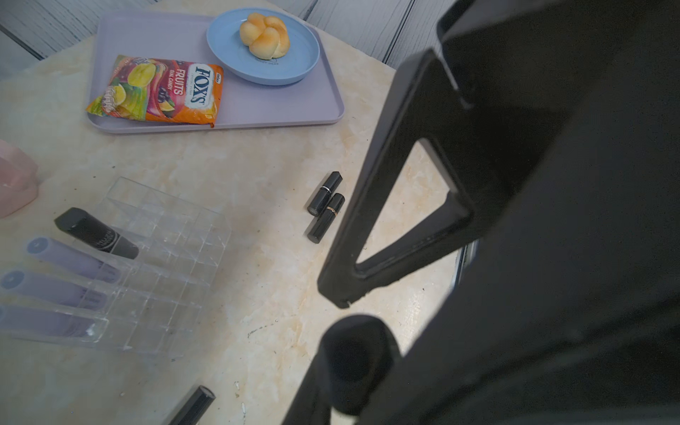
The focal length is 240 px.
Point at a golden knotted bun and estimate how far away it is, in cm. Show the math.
Location: (263, 33)
Opposite edges: (239, 32), (289, 41)
Apparent span = sqrt((289 - 239)^2 + (41 - 32)^2) = 51 px
Real span: about 8.6 cm
Depth = focal length * real span / apparent span = 240 * 8.6 / 51 = 40.5 cm
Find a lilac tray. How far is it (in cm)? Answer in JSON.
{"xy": [305, 102], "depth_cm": 42.9}
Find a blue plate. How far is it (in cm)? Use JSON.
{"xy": [287, 69], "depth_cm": 43.6}
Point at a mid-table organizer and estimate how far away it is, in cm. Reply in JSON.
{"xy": [140, 316], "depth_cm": 25.1}
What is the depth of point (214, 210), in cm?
31.5
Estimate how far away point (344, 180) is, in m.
0.383
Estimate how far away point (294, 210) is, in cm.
34.2
